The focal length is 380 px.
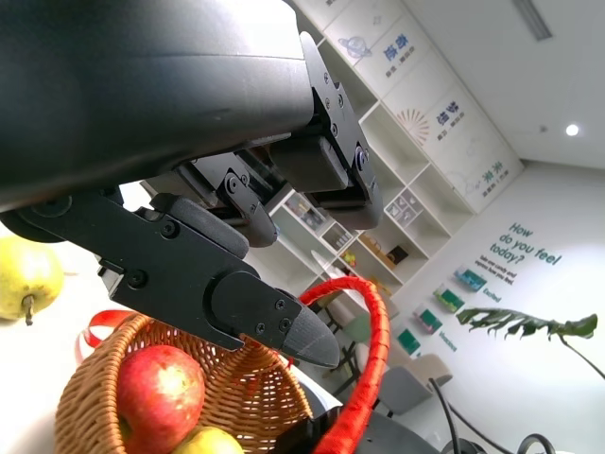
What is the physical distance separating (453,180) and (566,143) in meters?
1.02

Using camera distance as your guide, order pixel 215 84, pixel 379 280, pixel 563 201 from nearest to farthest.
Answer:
pixel 215 84 < pixel 563 201 < pixel 379 280

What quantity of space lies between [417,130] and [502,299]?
5.701ft

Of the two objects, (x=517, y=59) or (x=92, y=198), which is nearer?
(x=92, y=198)

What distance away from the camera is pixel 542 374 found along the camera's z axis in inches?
95.36

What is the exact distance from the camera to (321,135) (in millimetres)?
122

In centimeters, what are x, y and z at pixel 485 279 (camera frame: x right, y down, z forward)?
(158.8, 46.9, 333.3)

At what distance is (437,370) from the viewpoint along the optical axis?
279.2 cm

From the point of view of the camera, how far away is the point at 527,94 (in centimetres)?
302.3

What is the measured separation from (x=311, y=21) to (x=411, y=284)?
2.76 meters

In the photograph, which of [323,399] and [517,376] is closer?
[323,399]

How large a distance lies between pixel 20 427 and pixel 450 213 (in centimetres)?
432.9

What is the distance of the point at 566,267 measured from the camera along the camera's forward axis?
282.6 cm

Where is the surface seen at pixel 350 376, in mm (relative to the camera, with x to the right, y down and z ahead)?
(359, 1265, 3153)

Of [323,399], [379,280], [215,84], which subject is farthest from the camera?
[379,280]

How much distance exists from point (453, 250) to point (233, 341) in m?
4.14

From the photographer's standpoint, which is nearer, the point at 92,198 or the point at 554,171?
the point at 92,198

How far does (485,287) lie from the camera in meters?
3.27

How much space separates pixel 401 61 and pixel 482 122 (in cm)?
105.4

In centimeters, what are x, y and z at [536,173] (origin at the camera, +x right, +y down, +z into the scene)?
(229.7, -53.8, 373.2)

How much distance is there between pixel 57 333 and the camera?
0.32 metres

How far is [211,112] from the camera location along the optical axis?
70 mm

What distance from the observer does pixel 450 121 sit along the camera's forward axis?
368.0cm
